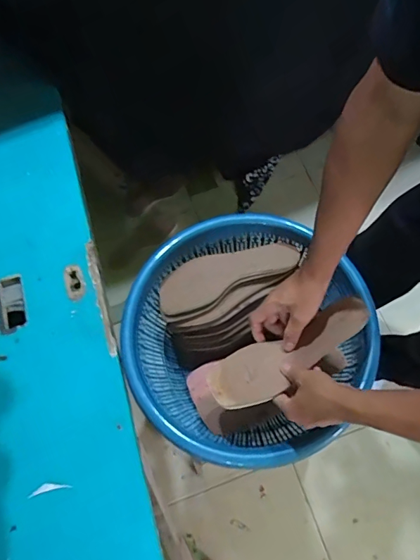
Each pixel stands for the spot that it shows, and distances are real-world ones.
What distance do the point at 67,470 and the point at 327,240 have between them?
458mm

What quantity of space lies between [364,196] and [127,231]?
994 millimetres

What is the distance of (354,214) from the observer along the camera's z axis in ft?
1.646

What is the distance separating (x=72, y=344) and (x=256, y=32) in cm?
59.2

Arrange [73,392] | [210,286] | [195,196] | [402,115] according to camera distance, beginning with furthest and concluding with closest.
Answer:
1. [195,196]
2. [210,286]
3. [73,392]
4. [402,115]

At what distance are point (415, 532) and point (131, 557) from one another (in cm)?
80.1

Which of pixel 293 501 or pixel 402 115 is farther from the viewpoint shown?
pixel 293 501

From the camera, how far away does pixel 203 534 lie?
3.479ft

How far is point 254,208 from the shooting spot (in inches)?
53.92

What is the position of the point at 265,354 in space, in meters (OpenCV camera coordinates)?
(0.080, 0.106, 0.615)

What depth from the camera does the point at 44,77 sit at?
0.789 metres

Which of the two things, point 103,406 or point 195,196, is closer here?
point 103,406

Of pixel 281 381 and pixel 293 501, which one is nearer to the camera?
pixel 281 381

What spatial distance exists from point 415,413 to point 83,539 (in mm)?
440

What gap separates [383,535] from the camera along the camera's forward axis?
1.031 metres

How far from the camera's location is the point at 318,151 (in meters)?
1.402

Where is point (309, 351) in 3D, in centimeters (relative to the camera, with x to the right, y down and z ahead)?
(13.7, 9.7, 58.9)

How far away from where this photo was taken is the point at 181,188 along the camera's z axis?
1.426 meters

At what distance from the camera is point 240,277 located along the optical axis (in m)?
0.732

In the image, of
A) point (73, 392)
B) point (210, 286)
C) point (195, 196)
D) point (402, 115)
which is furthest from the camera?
point (195, 196)

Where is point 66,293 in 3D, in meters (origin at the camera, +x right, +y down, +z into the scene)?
(-0.223, 0.021, 0.683)

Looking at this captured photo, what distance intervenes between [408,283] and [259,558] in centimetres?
73.5

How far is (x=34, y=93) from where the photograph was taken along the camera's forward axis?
0.801 metres
